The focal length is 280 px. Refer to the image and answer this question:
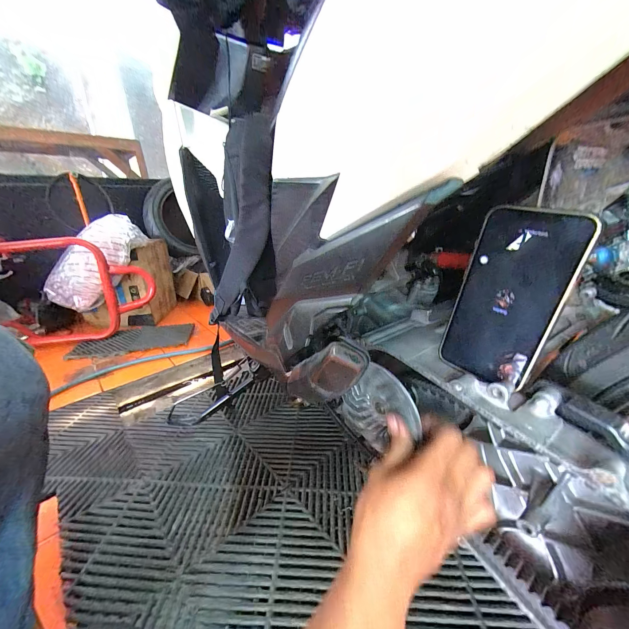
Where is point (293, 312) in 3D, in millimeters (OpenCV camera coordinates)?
(-22, -2, 292)

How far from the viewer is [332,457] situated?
23.77 inches

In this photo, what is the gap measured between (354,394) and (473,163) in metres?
0.253

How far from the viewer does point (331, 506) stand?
509 millimetres

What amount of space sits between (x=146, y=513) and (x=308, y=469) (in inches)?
11.79

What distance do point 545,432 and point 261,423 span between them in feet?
2.010

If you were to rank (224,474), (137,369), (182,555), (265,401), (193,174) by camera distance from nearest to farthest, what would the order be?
(182,555), (224,474), (193,174), (265,401), (137,369)

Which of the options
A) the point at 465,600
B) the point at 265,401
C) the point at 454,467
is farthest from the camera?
the point at 265,401

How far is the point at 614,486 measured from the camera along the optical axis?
16.7cm

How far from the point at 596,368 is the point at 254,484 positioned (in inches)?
21.83

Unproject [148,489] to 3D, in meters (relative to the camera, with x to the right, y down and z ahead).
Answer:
(-0.318, 0.335, 0.536)

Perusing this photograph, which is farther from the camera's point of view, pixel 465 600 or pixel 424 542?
pixel 465 600

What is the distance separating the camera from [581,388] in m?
0.251

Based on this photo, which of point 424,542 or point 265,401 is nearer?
point 424,542

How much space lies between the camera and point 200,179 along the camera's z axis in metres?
0.689

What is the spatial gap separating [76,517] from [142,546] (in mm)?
142

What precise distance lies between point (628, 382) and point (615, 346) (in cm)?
3.3

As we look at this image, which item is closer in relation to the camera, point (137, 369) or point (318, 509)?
point (318, 509)

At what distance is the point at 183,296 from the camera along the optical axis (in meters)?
1.503

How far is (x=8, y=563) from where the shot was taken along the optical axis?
0.220 metres

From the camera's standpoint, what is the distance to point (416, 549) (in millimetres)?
201

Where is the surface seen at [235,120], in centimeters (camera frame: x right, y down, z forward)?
(-19.3, -47.6, 68.7)

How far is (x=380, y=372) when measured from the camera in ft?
0.942
